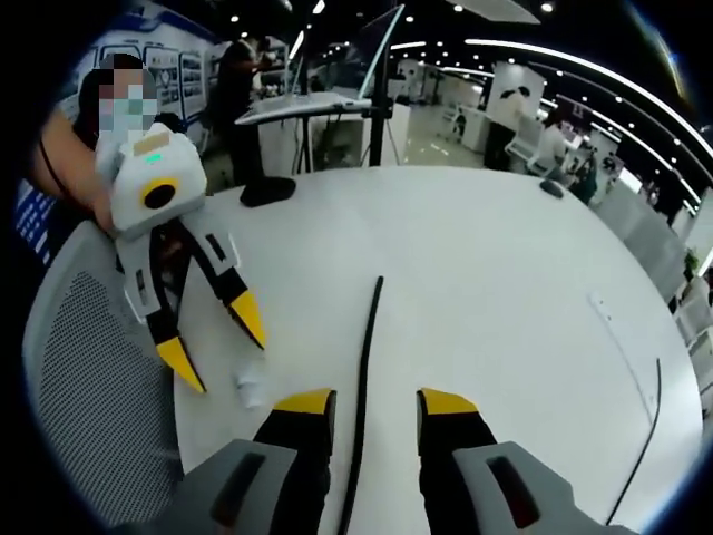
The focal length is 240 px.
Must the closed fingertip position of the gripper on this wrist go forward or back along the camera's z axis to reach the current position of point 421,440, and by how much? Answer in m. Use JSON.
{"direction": "back", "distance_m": 0.048}

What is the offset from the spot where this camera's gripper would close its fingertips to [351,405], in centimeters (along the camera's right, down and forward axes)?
(-1.6, 4.2, 4.6)

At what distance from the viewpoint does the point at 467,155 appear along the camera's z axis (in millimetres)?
3132

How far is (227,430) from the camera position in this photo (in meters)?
0.14

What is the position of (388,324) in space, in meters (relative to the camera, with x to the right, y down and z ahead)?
(0.021, 0.047, 0.226)

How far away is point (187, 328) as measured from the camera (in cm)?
19.8

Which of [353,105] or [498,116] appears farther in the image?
[498,116]

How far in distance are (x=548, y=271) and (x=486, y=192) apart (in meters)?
0.25

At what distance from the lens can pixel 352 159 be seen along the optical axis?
76.54 inches

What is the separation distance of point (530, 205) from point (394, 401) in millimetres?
559

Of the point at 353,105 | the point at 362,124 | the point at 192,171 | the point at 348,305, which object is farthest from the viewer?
the point at 362,124

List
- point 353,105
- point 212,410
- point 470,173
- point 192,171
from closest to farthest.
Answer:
point 192,171 < point 212,410 < point 353,105 < point 470,173

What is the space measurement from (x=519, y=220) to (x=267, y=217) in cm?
47.2

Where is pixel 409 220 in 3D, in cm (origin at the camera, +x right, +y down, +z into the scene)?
(6.6, -8.7, 35.2)

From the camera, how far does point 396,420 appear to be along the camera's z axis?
0.537ft

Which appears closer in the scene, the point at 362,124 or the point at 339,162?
the point at 362,124

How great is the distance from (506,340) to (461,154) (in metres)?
3.76

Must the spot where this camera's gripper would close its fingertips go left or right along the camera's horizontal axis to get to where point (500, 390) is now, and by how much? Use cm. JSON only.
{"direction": "right", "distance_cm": 12.4}

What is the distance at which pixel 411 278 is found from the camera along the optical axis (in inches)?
10.63

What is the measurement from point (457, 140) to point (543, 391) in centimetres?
449.8

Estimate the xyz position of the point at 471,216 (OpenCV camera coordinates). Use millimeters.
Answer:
(186, -106, 380)

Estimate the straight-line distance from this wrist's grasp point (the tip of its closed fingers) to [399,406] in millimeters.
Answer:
69

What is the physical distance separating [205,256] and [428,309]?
0.21m

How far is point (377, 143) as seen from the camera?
58.6 centimetres

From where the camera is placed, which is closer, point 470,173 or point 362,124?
point 470,173

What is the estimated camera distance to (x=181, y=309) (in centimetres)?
21.2

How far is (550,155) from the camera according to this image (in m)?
1.80
